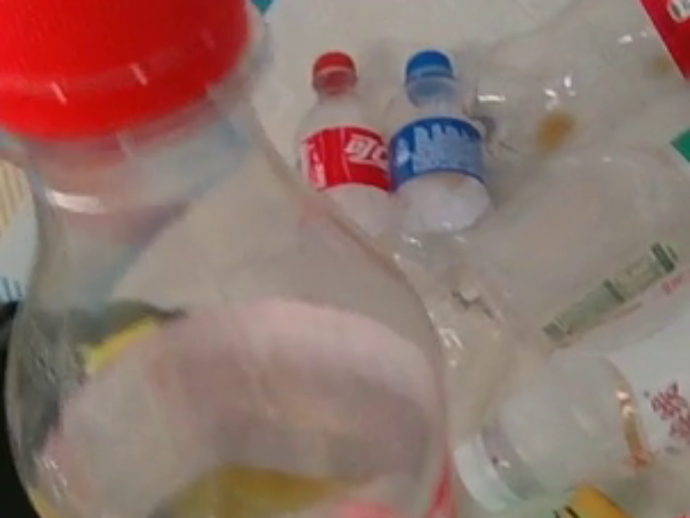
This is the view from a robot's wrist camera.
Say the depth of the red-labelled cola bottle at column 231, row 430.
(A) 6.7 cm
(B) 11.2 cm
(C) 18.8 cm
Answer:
(B) 11.2 cm
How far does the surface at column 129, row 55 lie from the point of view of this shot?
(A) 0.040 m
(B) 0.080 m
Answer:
(B) 0.080 m
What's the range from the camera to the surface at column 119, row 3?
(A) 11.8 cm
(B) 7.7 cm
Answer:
(B) 7.7 cm
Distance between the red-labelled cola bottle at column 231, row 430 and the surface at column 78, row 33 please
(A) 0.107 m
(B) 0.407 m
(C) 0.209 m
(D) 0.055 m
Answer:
(D) 0.055 m
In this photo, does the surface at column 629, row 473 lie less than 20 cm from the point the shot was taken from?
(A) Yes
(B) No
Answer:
(B) No
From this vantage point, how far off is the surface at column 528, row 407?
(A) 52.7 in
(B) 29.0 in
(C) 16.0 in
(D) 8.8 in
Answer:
(C) 16.0 in
